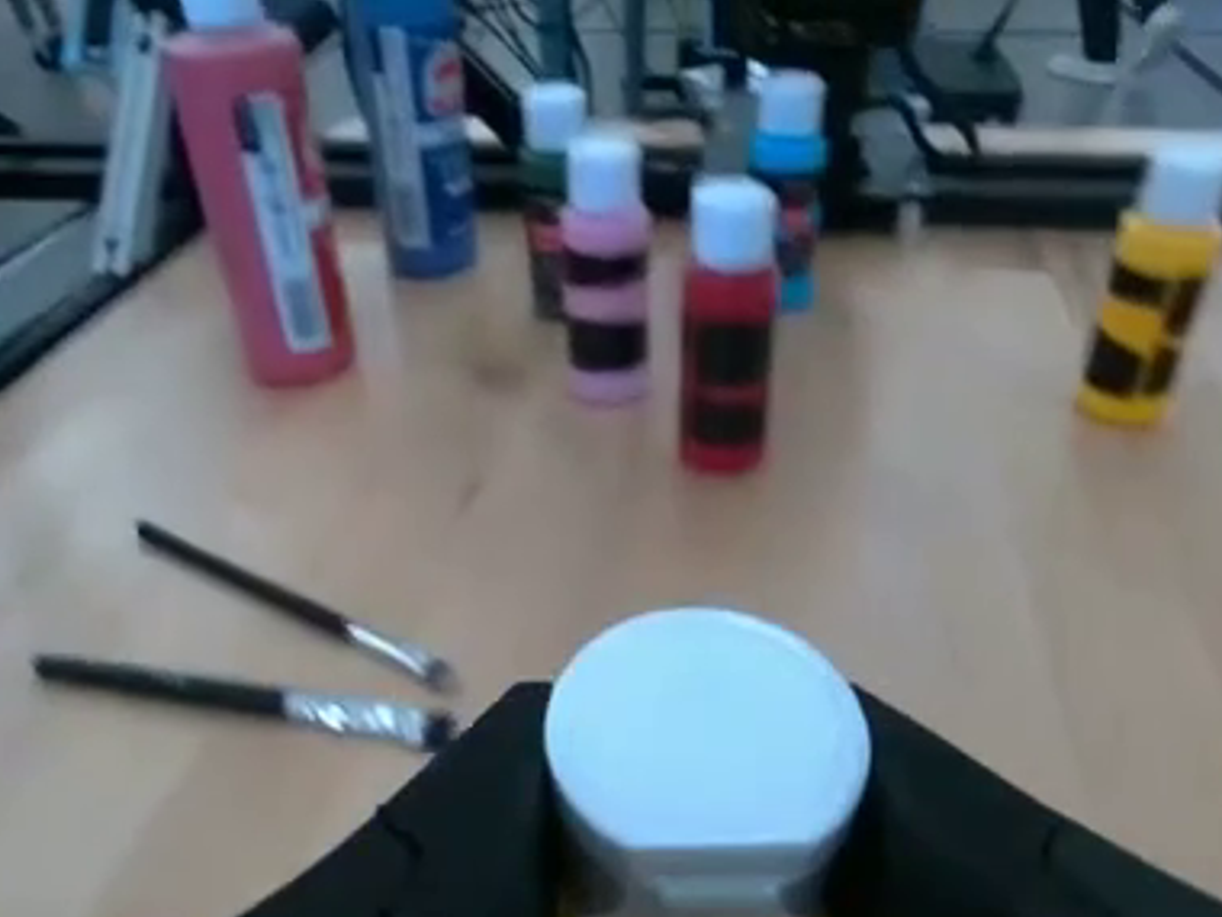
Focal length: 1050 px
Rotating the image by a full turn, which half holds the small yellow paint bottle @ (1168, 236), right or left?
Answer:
right
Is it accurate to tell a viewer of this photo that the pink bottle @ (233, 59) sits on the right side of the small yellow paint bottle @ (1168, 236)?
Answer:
no
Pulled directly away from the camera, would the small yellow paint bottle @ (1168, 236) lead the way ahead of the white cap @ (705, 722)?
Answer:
yes
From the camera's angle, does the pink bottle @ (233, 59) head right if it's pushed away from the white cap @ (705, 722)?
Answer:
no
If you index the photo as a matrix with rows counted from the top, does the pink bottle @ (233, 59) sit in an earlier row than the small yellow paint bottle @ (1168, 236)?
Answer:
yes
